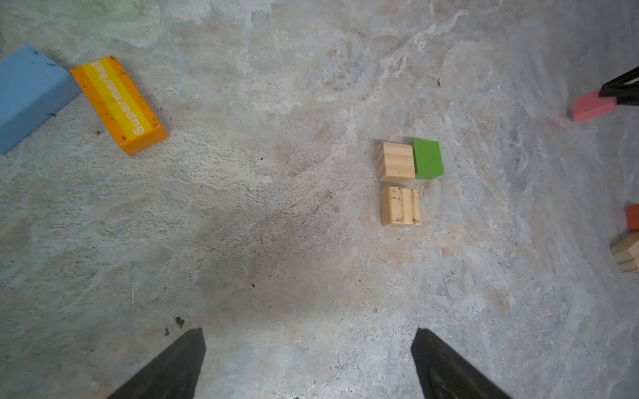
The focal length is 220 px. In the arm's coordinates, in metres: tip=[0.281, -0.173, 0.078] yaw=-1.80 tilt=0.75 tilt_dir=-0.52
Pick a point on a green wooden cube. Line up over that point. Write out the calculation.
Green wooden cube: pixel (428, 159)
Spot straight below the gripper: (280, 314)
Error right in the image ≈ 0.131 m
Error up in the image ≈ 0.121 m
Image right, in the arm's axes = (cos(yaw), sin(yaw)) = (cos(-1.80), sin(-1.80)) = (-0.227, -0.974)
Image up, in the arm's axes = (-sin(yaw), cos(yaw)) = (0.974, -0.227)
Move = error right · image right + error up · image up = 0.131 · (-0.227, -0.974) + 0.121 · (0.974, -0.227) = (0.088, -0.155) m
Goal = tip + move = (0.281, -0.173) + (0.088, -0.155) = (0.369, -0.328) m
Length of the move = √(0.088² + (-0.155)²) = 0.178 m
Lined up before moving (within 0.02 m)? 0.178 ≥ 0.02, so no
